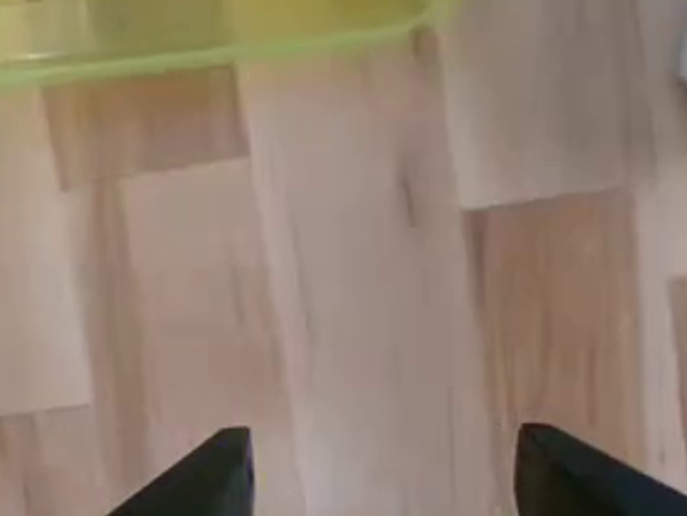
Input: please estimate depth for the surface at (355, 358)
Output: ~17.9 centimeters
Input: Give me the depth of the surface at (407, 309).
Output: ~17.9 centimeters
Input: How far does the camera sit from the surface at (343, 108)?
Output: ~17.6 centimeters
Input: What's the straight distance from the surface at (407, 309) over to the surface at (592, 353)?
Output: ~4.3 centimeters
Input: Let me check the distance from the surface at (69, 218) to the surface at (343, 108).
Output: ~6.5 centimeters
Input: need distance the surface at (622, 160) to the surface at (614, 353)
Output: ~4.3 centimeters
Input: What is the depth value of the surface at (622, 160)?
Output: ~17.7 centimeters
